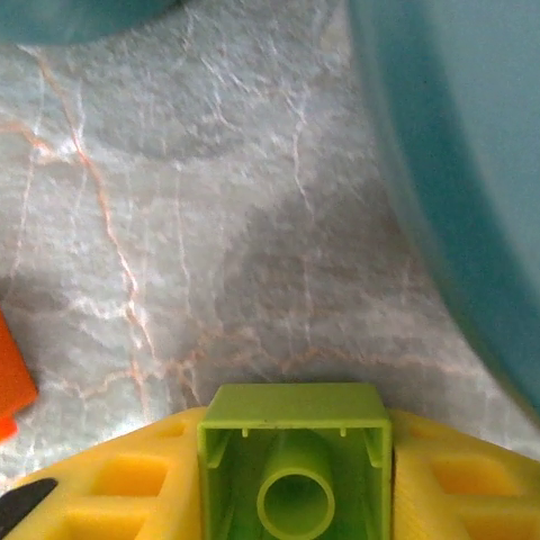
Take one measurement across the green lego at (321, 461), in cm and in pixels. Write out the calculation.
Actual span ≈ 3.1 cm
Edges: (199, 461), (390, 461)
Span in pixels = 390 - 199 = 191 px
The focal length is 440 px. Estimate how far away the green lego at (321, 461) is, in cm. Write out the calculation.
Depth = focal length × actual span / span in pixels = 440 × 3.1 / 191 = 7.1 cm
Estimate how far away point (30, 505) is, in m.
0.057
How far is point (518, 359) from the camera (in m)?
0.089
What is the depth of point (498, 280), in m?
0.088
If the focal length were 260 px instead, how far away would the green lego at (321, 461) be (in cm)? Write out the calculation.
Depth = focal length × actual span / span in pixels = 260 × 3.1 / 191 = 4.2 cm
